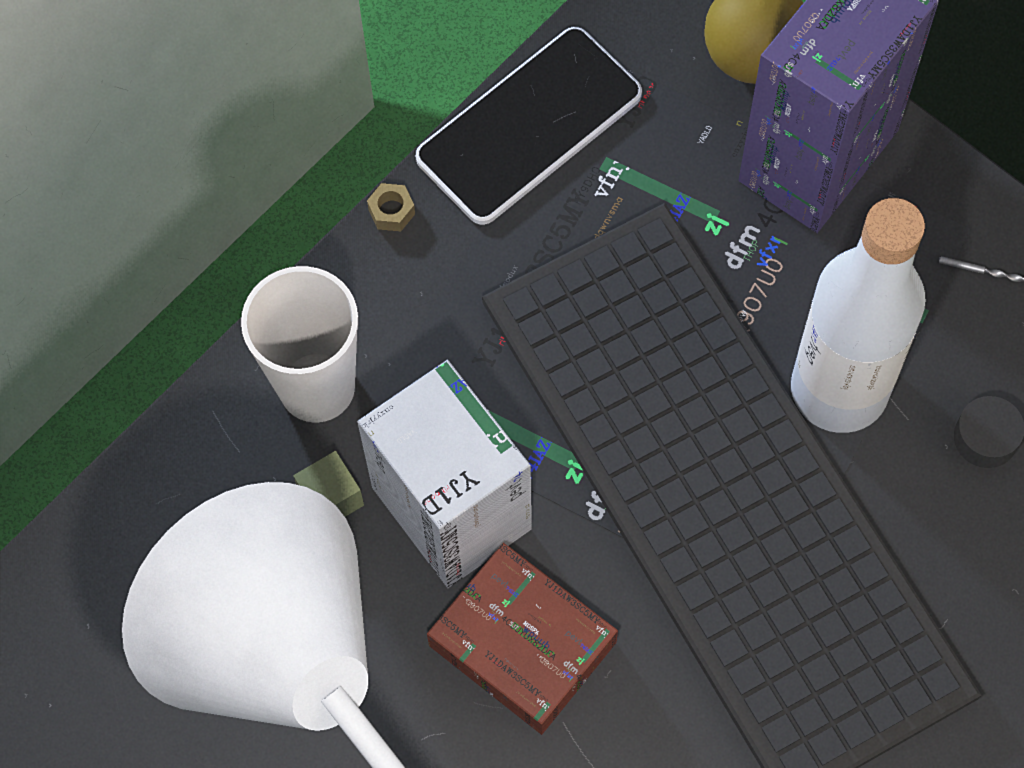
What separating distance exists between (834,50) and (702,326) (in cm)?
19.4

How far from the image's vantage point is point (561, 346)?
1.371 m

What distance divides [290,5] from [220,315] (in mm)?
350

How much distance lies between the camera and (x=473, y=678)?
130.7cm

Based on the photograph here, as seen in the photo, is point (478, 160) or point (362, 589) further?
point (478, 160)

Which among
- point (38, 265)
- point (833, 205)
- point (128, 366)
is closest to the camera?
point (833, 205)

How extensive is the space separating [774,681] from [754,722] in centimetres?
2.7

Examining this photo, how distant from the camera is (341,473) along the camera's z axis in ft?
4.368

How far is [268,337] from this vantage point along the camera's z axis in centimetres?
133.2

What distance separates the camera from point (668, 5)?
147.5 cm

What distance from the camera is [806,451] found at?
134.4 cm

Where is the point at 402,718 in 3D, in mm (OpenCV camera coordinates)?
(-63, 193, 1307)

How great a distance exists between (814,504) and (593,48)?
13.23 inches

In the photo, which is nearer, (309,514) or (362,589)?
(309,514)

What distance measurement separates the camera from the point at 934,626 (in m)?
1.308

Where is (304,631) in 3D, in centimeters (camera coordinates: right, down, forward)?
(-9.6, 11.5, 104.9)

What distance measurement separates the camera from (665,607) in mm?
1325
